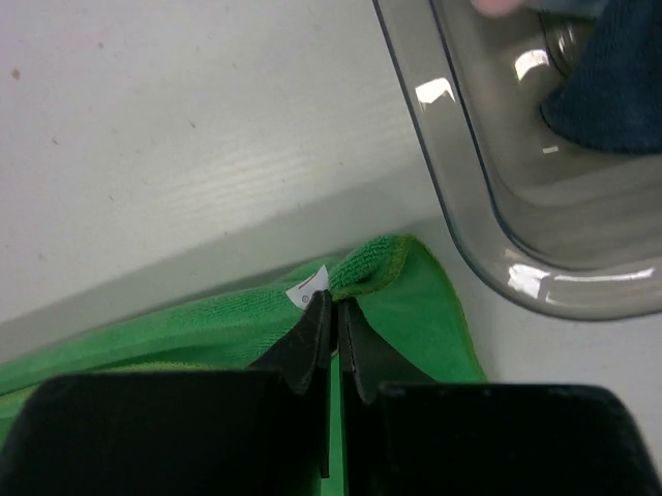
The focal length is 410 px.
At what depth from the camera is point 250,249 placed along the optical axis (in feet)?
0.80

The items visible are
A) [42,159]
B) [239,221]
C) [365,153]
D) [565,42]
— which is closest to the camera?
[565,42]

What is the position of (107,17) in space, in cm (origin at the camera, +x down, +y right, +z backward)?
(-13.6, -13.3, -22.9)

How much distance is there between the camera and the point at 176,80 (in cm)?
22.9

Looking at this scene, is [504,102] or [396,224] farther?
[396,224]

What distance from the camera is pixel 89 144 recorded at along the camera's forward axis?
0.26 meters

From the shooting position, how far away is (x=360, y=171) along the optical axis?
0.703ft

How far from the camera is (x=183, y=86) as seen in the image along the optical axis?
22.8 centimetres

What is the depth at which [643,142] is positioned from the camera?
15.0 centimetres

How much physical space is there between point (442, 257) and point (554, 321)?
0.07 meters

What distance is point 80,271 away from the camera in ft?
0.94

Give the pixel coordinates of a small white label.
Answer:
[309,286]

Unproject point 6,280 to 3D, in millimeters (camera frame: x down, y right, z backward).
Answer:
(20, -257, -310)

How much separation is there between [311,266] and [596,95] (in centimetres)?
15.2

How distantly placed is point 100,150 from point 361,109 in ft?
0.56

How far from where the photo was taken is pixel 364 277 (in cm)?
15.5

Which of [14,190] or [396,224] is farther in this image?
[14,190]

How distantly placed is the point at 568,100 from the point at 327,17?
119 mm
